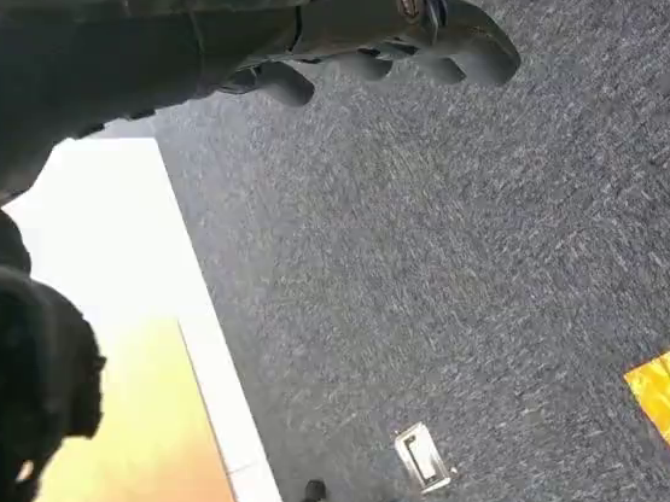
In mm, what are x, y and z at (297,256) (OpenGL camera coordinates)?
(-49, -8, -711)

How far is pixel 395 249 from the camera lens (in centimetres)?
55.9

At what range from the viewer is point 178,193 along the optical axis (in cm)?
101.2

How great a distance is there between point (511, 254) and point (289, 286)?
36.8cm

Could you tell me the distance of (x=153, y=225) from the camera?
979 millimetres

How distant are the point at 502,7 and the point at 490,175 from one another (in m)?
0.141

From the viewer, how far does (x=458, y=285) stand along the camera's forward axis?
49.5 centimetres

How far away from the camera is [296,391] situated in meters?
0.747

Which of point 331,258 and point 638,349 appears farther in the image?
point 331,258

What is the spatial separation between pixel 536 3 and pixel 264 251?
0.502m

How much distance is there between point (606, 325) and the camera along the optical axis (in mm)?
382

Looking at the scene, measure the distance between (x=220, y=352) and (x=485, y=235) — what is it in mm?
611

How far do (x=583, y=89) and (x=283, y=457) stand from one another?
66.3 cm

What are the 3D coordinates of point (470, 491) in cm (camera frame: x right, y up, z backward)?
(13.7, -24.4, -50.4)

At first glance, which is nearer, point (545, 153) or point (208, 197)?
point (545, 153)

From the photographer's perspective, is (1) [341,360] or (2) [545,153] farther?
(1) [341,360]

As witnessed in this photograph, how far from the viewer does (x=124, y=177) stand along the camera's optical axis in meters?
0.989

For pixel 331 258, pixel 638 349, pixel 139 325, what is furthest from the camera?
pixel 139 325

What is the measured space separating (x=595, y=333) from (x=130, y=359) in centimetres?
73.7

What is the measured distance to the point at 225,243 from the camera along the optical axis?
2.882ft

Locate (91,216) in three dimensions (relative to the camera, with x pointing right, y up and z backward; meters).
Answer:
(-0.416, 0.058, -0.936)

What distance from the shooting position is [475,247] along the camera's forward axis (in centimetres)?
47.5

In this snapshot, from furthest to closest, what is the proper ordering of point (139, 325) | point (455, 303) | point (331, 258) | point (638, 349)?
point (139, 325) → point (331, 258) → point (455, 303) → point (638, 349)
